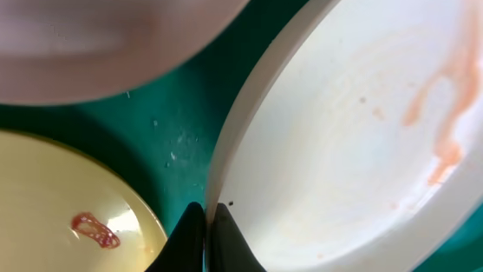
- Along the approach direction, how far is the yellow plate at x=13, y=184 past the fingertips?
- About 3.9 cm along the axis.
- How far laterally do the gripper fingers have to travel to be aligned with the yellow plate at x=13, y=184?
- 9.6 cm left, more or less.
